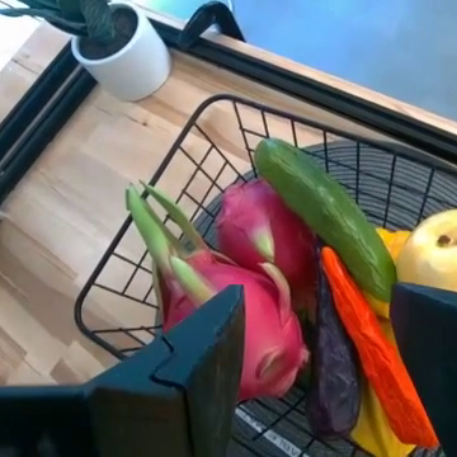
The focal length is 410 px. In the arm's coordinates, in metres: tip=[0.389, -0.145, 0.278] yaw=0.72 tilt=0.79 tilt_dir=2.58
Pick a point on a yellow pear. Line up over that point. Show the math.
Yellow pear: at (452, 251)
Going straight down, the gripper lands at: (375, 359)
Error right in the image ≈ 0.056 m
Error up in the image ≈ 0.064 m
Image right, in the arm's axes = (cos(yaw), sin(yaw)) = (cos(0.72), sin(0.72)) = (0.752, 0.659)
Image up, in the arm's axes = (-sin(yaw), cos(yaw)) = (-0.659, 0.752)
Move = error right * image right + error up * image up = 0.056 * (0.752, 0.659) + 0.064 * (-0.659, 0.752) = (0.000, 0.085) m
Target = tip + move = (0.389, -0.145) + (0.000, 0.085) = (0.389, -0.060) m
Distance to move = sqrt(0.000^2 + 0.085^2) = 0.085 m
Lined up to begin with (within 0.02 m)? 0.085 >= 0.02, so no
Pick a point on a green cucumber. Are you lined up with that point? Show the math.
Green cucumber: at (328, 216)
Going straight down, the gripper lands at: (375, 359)
Error right in the image ≈ -0.026 m
Error up in the image ≈ 0.104 m
Image right, in the arm's axes = (cos(yaw), sin(yaw)) = (cos(0.72), sin(0.72)) = (0.752, 0.659)
Image up, in the arm's axes = (-sin(yaw), cos(yaw)) = (-0.659, 0.752)
Move = error right * image right + error up * image up = -0.026 * (0.752, 0.659) + 0.104 * (-0.659, 0.752) = (-0.088, 0.061) m
Target = tip + move = (0.389, -0.145) + (-0.088, 0.061) = (0.301, -0.084) m
Distance to move = sqrt((-0.088)^2 + 0.061^2) = 0.107 m
Lined up (within 0.02 m)? 0.107 >= 0.02, so no
